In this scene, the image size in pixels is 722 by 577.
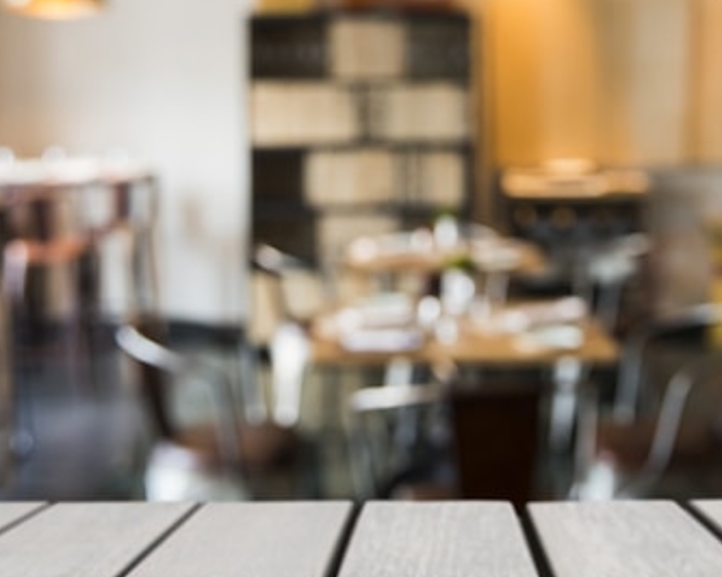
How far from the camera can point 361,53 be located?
894 cm

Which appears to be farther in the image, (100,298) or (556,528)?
(100,298)

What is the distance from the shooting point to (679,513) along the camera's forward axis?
1327 mm

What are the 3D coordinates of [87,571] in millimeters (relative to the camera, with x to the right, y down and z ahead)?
(-241, 250, 1164)

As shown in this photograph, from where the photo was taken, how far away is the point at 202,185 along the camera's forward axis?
9591 millimetres

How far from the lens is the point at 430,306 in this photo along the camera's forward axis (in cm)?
514

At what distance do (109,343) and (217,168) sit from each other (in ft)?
4.99

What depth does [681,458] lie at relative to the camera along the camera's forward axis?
4051 millimetres

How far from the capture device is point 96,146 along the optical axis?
955 cm

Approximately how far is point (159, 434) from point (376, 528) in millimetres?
3068

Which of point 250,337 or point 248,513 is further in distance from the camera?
point 250,337

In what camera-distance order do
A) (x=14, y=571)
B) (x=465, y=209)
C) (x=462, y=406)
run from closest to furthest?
(x=14, y=571)
(x=462, y=406)
(x=465, y=209)

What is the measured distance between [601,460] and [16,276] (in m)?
4.91

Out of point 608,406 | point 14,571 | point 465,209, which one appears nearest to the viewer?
point 14,571

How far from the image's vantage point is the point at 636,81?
30.4 ft

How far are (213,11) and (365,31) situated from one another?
1.26 m

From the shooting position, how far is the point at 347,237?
29.7ft

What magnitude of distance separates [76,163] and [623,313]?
455 centimetres

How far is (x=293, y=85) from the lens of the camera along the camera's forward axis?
888 centimetres

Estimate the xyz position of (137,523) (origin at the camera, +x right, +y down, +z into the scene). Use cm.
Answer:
(-22, 24, 132)

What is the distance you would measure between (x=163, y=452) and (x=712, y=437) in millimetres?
1815

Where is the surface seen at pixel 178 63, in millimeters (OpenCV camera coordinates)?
(-1358, -1679, 9469)
